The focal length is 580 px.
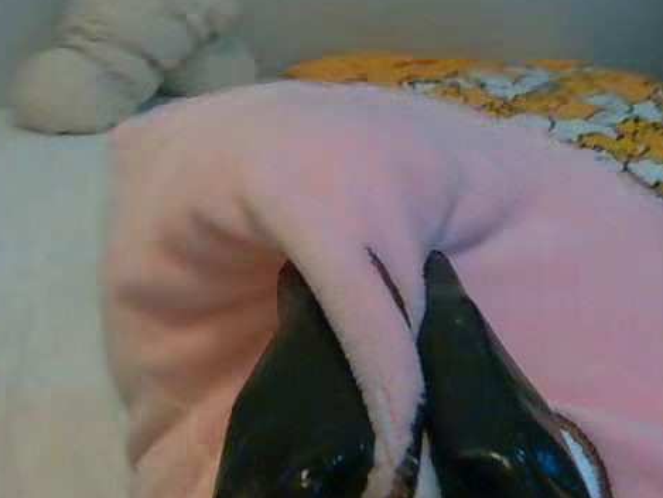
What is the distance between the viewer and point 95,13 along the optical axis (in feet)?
2.990

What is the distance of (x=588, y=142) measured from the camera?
887 mm

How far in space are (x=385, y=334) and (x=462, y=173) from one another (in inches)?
2.42

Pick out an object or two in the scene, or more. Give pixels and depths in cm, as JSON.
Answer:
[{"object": "cream plush toy", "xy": [132, 34], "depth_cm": 92.6}]

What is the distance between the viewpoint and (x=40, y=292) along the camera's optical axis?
1.836ft

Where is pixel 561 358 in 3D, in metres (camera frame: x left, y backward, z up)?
(-0.041, -0.104, -0.019)

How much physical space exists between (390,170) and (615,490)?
56 millimetres

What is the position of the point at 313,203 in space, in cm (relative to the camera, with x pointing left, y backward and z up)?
(0.3, -8.0, 0.6)

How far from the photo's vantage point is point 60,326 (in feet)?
1.705

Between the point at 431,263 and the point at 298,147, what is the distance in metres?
0.032

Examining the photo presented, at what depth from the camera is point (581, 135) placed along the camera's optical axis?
909 mm

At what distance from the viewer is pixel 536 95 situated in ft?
3.560

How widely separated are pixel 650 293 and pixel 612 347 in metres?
0.024

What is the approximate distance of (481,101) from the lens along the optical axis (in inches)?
41.18

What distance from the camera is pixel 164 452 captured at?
0.416 ft

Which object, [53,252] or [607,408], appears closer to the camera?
[607,408]

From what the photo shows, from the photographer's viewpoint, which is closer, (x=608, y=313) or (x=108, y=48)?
(x=608, y=313)

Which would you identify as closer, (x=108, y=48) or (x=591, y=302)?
(x=591, y=302)
